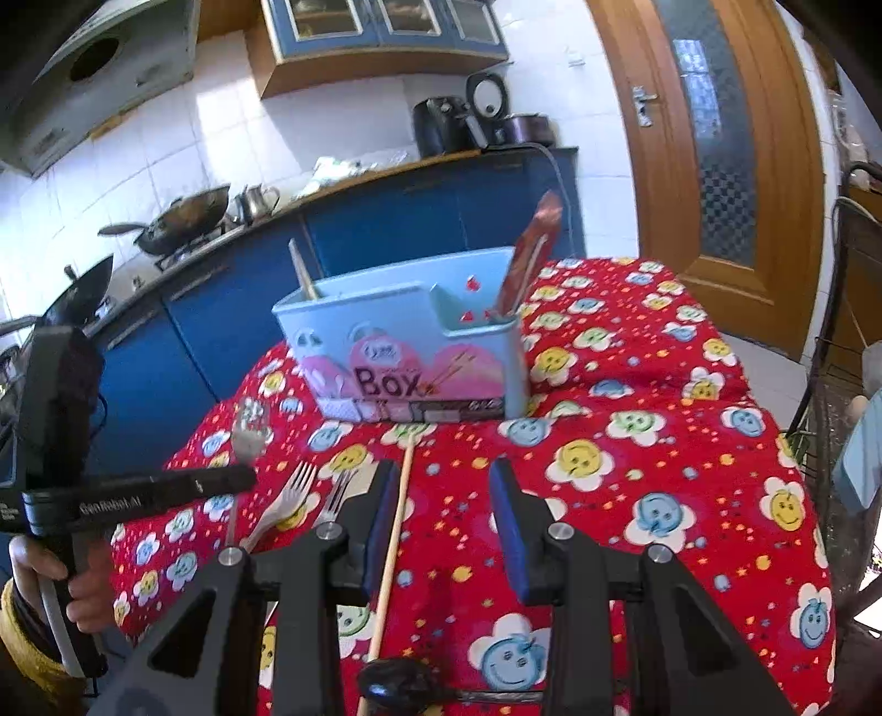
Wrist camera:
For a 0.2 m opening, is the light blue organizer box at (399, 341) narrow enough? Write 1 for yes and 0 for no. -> 1
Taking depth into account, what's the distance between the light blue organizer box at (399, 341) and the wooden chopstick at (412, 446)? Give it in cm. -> approx 7.3 cm
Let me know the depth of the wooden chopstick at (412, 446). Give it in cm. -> Maybe 23.4 cm.
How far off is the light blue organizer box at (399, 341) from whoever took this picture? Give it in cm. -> Around 22.5 cm.
